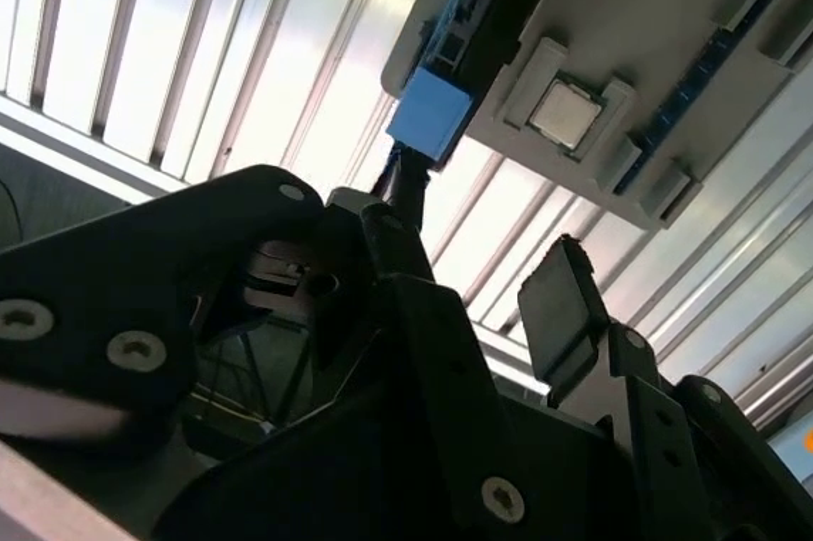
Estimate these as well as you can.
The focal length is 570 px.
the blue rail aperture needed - 1.0 in
